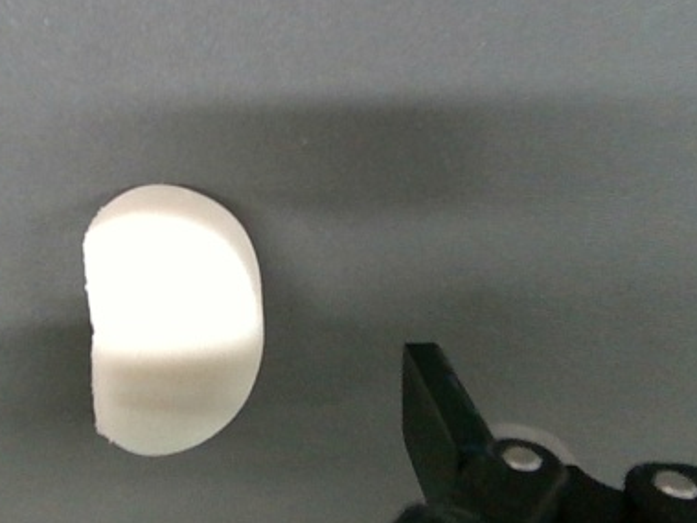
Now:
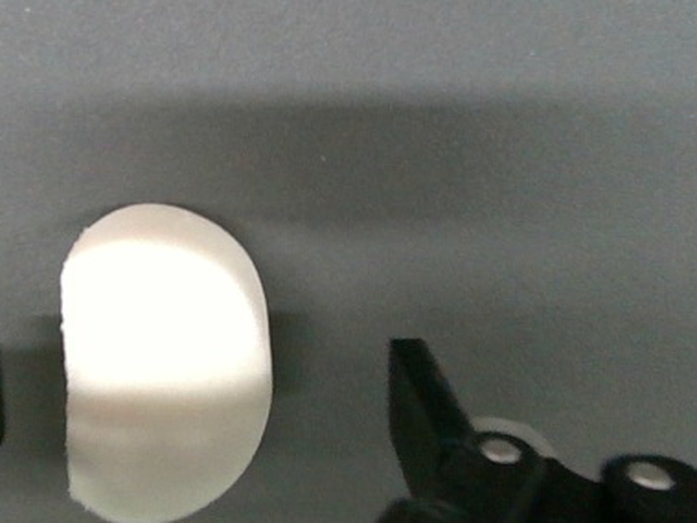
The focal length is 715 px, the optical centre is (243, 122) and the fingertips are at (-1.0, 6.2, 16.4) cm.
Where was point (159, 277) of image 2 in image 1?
[166, 244]
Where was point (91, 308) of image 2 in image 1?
[111, 269]
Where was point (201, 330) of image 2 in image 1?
[203, 289]
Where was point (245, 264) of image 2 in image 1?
[241, 235]
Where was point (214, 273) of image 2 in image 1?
[215, 242]
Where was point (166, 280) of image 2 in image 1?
[172, 247]
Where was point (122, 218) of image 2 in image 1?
[133, 196]
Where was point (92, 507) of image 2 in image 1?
[116, 440]
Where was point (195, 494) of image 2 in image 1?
[202, 430]
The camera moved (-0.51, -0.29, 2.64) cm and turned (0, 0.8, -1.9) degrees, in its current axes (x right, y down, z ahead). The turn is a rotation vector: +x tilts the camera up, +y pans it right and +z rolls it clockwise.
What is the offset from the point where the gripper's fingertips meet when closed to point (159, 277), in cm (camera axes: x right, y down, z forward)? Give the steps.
Same point in image 1: (166, 244)
Lens distortion: small
Corrected for the turn = (166, 244) rotated by (0, -0.8, 1.9) degrees = (152, 241)
Parallax in y = 241 - 277 = -36 px
Pixels from centre = 241 - 122 = 119 px
Depth = (focal length * move down - pixels from centre * move ahead) / parallax = (715 * (-0.29) - 119 * 2.64) / (-36) = (-207.35 - 314.16) / (-36) = -521.51 / (-36) = 14.5 cm
Right of the camera = (x - centre x) * depth / focal length = (159 - 243) * 14.5 / 715 = -1.7 cm
Down from the camera = (y - centre y) * depth / focal length = (277 - 122) * 14.5 / 715 = 3.1 cm
From the fingertips = (right, down, depth) - fingertips = (-1.7, 3.1, 14.5) - (-1.0, 6.2, 16.4) = (-0.7, -3.1, -1.9) cm
Between the fingers? no
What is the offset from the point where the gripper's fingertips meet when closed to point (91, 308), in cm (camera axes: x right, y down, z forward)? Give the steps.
Same point in image 1: (111, 269)
Lens distortion: small
Corrected for the turn = (111, 269) rotated by (0, -0.8, 1.9) degrees = (96, 265)
Parallax in y = 265 - 308 = -43 px
Pixels from centre = 265 - 122 = 143 px
Depth = (focal length * move down - pixels from centre * move ahead) / parallax = (715 * (-0.29) - 143 * 2.64) / (-43) = (-207.35 - 377.52) / (-43) = -584.87 / (-43) = 13.6 cm
Right of the camera = (x - centre x) * depth / focal length = (91 - 243) * 13.6 / 715 = -2.9 cm
Down from the camera = (y - centre y) * depth / focal length = (308 - 122) * 13.6 / 715 = 3.5 cm
From the fingertips = (right, down, depth) - fingertips = (-2.9, 3.5, 13.6) - (-1.0, 6.2, 16.4) = (-1.9, -2.7, -2.8) cm
Between the fingers? no
